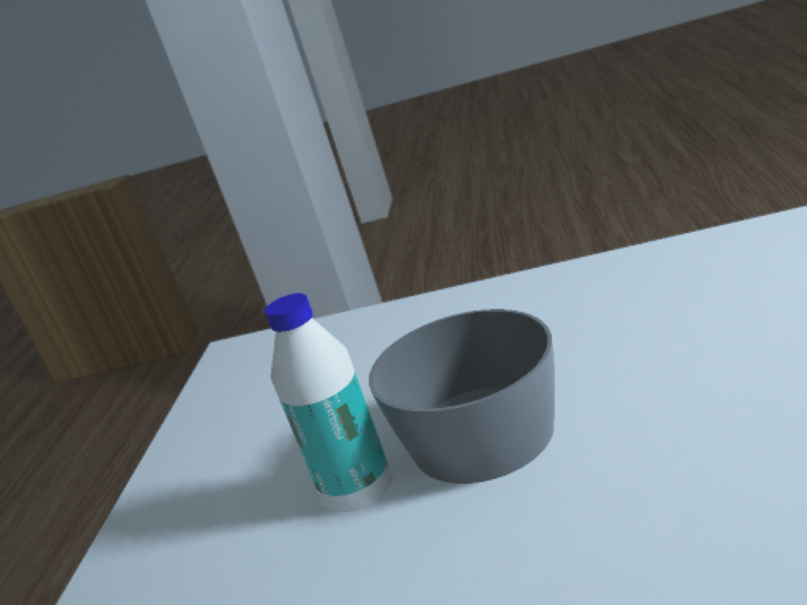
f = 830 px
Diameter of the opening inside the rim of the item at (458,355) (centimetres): 13 centimeters
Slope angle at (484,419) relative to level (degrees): 82°
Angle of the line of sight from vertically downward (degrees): 66°
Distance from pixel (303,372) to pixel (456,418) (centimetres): 11 centimeters
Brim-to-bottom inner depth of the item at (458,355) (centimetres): 6 centimeters
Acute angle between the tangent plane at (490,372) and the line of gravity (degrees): 12°
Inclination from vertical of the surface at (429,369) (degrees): 11°
